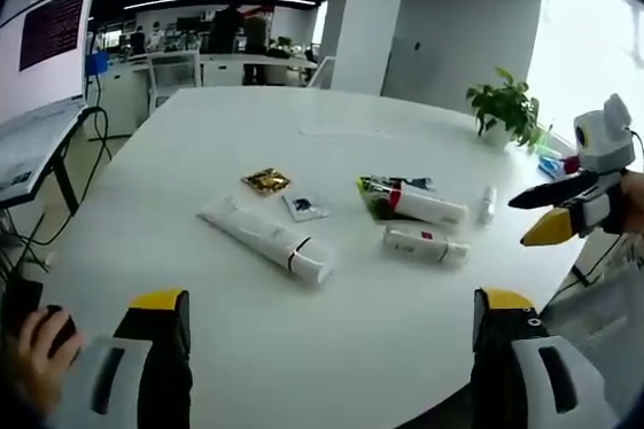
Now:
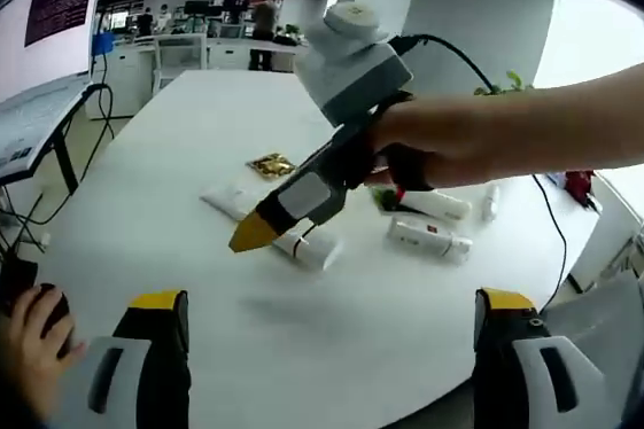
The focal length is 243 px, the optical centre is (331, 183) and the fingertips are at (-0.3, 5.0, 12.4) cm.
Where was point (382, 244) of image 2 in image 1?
[378, 253]
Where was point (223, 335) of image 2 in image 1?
[223, 347]
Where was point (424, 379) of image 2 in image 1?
[424, 383]
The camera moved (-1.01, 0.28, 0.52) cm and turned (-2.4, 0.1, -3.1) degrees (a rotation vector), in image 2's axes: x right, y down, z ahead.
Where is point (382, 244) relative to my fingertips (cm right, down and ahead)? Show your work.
In image 1: (378, 253)
Lens distortion: small
Corrected for the turn = (378, 253) rotated by (2.4, -0.1, 3.1) degrees = (373, 244)
Disparity in x = 373 - 382 = -9 px, too small to triangulate
Estimated depth ≈ 29.5 cm
Right of the camera ≈ 6.4 cm
Down from the camera ≈ 7.8 cm
Offset = (right, down, depth) - fingertips = (6.4, 7.8, 29.5) - (-0.3, 5.0, 12.4) = (6.7, 2.8, 17.1) cm
Between the fingers? no
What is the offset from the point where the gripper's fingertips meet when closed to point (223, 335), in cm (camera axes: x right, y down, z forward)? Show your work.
In image 1: (223, 347)
Lens distortion: too large to triangulate
Estimated depth ≈ 16.1 cm
Right of the camera ≈ -9.2 cm
Down from the camera ≈ 12.9 cm
Offset = (right, down, depth) - fingertips = (-9.2, 12.9, 16.1) - (-0.3, 5.0, 12.4) = (-8.9, 7.9, 3.7) cm
Between the fingers? no
